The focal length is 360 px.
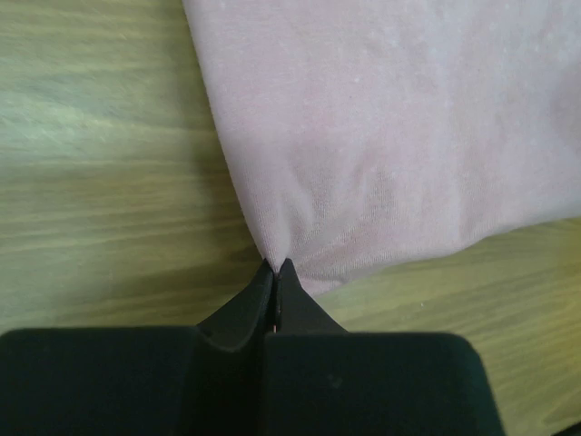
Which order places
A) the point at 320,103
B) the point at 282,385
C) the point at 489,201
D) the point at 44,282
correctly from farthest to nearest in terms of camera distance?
1. the point at 489,201
2. the point at 320,103
3. the point at 44,282
4. the point at 282,385

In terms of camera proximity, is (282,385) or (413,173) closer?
(282,385)

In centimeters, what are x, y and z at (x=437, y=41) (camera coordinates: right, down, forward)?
(7.2, -9.0, 17.5)

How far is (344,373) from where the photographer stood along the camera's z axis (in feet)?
0.101

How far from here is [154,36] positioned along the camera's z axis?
132 millimetres

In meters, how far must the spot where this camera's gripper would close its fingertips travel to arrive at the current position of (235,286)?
0.024

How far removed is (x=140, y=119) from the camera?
0.439 ft

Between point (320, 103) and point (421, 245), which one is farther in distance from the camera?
point (421, 245)

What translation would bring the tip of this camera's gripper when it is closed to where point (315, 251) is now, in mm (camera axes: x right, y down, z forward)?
(16, -6, 8)

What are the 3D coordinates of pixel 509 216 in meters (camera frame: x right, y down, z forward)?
(0.126, -0.003, 0.205)

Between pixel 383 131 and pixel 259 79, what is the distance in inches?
2.47

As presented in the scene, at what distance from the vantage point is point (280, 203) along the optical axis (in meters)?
0.145

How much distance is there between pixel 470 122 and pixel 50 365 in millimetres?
208

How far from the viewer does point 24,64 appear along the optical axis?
117 mm

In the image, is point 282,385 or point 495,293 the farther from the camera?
point 495,293

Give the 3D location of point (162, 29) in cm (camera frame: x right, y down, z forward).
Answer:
(-4.9, -7.3, 13.2)

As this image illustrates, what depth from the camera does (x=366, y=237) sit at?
165 millimetres

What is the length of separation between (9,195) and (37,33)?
56 millimetres

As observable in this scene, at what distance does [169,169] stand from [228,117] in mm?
31

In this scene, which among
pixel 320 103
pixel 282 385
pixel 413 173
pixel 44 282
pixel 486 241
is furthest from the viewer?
pixel 486 241

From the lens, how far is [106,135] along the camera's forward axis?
13.0cm

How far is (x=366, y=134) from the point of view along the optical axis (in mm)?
163

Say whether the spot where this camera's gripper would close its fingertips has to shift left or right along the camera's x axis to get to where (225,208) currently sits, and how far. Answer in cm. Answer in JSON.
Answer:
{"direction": "left", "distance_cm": 2.2}

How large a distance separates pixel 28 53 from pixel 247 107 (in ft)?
0.246

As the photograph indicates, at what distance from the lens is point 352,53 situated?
0.157 metres

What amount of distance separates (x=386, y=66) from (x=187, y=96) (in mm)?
91

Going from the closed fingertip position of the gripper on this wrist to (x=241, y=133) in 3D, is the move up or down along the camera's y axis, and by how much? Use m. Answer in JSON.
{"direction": "up", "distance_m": 0.054}
